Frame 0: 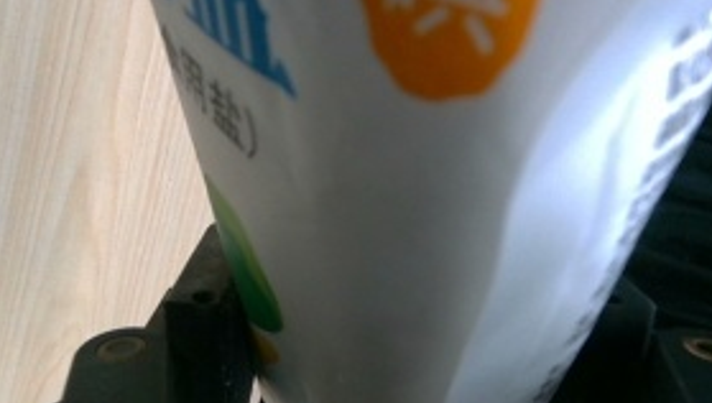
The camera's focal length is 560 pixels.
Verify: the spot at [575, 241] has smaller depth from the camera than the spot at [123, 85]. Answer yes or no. yes
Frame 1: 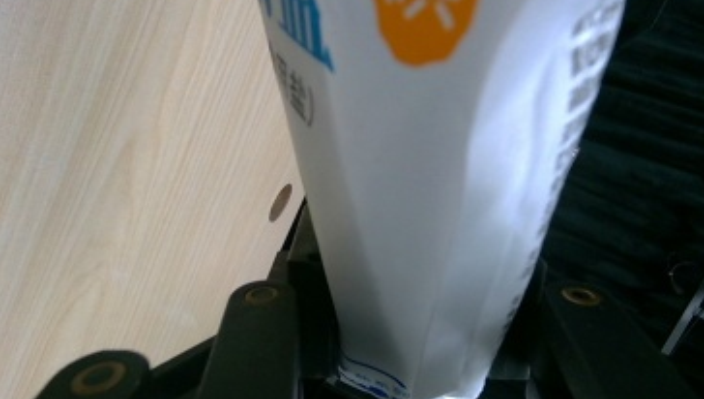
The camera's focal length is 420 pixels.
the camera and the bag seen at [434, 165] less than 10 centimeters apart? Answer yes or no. yes
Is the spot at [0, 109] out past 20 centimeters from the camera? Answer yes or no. no
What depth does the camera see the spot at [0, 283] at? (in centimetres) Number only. 18.2
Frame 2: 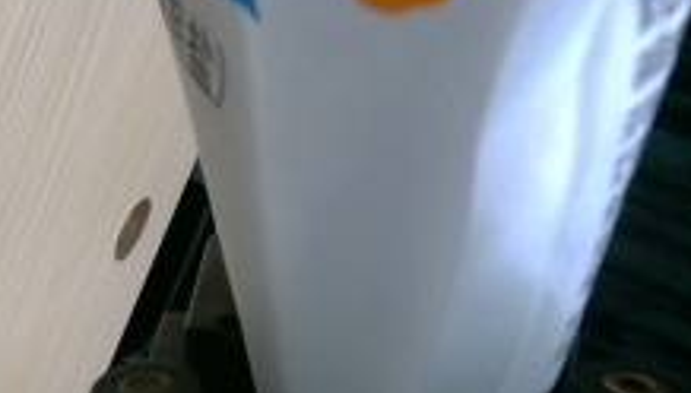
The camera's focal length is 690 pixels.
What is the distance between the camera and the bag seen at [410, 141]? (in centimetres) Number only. 4.9
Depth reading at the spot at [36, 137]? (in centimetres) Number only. 28.9
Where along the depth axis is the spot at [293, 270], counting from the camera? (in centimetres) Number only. 5.9
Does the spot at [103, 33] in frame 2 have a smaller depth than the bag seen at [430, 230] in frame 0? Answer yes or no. no
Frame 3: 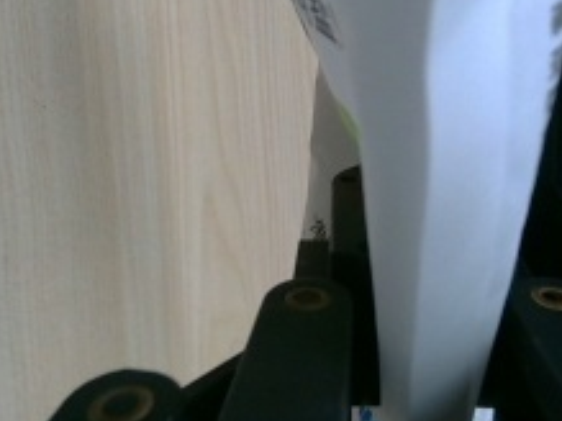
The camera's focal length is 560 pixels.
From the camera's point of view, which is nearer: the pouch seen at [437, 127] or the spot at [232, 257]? pouch seen at [437, 127]
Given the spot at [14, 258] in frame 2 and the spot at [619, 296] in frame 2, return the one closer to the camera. spot at [14, 258] in frame 2
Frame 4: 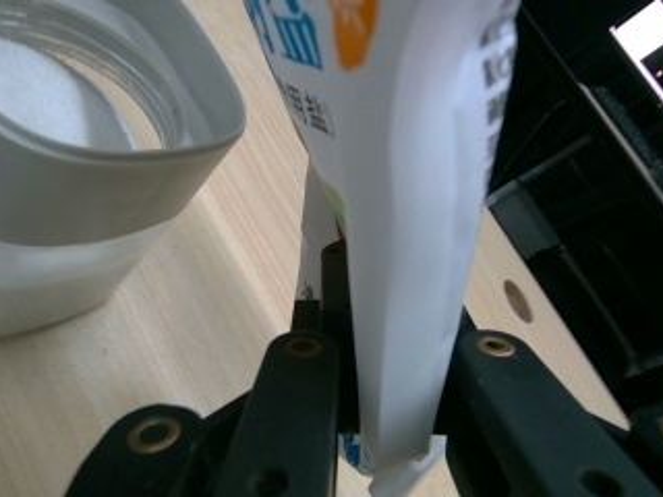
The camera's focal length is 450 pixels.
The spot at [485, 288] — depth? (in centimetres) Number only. 42.9
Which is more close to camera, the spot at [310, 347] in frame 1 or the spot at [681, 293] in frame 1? spot at [310, 347] in frame 1
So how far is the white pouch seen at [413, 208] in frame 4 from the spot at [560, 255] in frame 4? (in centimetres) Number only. 136.2
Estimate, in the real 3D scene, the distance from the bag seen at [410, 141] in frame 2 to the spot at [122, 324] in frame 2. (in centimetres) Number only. 53.0
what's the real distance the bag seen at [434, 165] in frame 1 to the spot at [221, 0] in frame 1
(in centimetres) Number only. 22.7
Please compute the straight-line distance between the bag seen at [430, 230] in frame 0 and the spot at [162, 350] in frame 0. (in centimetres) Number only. 3.9
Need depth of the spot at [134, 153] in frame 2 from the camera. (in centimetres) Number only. 40.9
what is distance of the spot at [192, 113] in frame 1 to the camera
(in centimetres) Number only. 25.4
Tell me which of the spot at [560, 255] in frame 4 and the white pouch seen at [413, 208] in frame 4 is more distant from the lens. spot at [560, 255] in frame 4
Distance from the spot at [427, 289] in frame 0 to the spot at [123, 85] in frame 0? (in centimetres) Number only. 20.2
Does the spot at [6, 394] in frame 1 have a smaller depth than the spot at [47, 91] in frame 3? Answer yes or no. no
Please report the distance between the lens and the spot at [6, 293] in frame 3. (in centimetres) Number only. 17.7
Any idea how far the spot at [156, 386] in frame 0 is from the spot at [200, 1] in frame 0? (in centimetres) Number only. 4.2
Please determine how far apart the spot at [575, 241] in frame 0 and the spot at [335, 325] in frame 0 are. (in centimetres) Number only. 2.8
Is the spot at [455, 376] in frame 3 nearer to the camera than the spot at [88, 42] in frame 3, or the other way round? spot at [455, 376] in frame 3
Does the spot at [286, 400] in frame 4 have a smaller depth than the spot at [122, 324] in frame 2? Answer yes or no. yes
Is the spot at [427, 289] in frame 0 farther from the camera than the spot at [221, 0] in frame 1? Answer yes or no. no
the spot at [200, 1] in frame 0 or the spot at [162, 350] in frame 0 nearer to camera spot at [200, 1] in frame 0
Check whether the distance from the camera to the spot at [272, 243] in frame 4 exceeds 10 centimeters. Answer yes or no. yes
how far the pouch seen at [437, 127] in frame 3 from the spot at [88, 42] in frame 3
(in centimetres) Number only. 17.2
